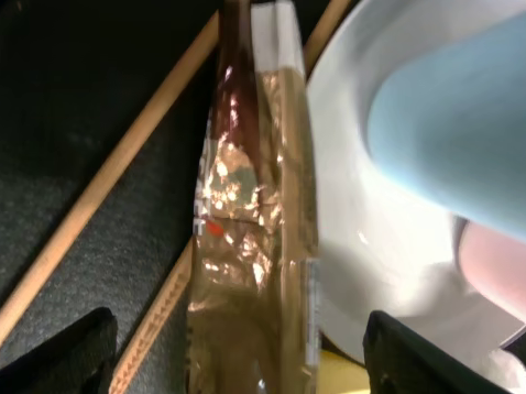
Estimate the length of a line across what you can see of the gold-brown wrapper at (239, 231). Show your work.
True size ≈ 3.8 cm
Edges: (194, 231), (316, 231)
Apparent size = 316 - 194 = 122 px
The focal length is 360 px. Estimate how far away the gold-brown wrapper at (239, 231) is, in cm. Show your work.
Depth = focal length · true size / apparent size = 360 · 3.8 / 122 = 11.2 cm
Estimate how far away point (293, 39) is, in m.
0.11
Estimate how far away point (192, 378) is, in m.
0.11
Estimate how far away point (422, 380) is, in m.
0.07
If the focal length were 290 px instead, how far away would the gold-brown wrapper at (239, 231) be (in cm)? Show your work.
Depth = focal length · true size / apparent size = 290 · 3.8 / 122 = 9.0 cm
